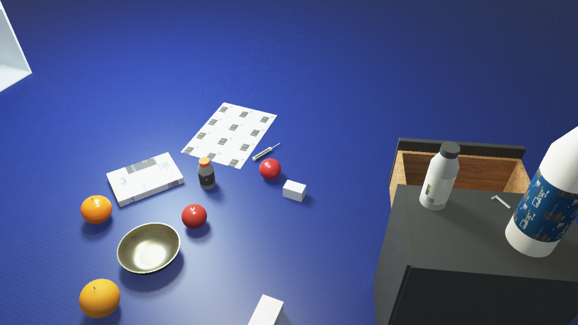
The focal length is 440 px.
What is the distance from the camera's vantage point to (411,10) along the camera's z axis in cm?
221.0

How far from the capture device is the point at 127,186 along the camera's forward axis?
4.136 feet

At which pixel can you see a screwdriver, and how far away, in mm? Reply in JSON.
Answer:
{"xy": [263, 153], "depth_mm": 1383}

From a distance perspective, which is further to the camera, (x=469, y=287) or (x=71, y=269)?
(x=71, y=269)

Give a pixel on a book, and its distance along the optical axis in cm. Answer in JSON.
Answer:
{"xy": [144, 178], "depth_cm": 128.2}

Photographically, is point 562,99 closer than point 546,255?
No

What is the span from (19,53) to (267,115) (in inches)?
39.47

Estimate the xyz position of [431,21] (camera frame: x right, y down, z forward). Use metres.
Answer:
(0.685, -0.679, 2.119)

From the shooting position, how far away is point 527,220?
2.249 ft

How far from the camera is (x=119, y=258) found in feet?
3.483

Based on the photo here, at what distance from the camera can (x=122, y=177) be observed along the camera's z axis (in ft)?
4.224

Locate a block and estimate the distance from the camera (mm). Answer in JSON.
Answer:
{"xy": [294, 190], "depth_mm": 1232}

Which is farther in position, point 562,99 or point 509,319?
point 562,99

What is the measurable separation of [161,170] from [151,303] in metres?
0.426

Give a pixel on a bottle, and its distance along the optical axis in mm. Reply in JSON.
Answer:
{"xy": [206, 173], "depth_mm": 1240}

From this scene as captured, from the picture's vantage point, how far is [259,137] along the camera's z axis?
1463 millimetres

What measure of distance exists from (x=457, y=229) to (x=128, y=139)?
3.570 ft

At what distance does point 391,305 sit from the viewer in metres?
0.811

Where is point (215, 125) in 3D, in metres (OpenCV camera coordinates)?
(-0.253, -0.127, 1.507)

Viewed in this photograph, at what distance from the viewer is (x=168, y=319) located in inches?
38.82

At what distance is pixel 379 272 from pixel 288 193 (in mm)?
372
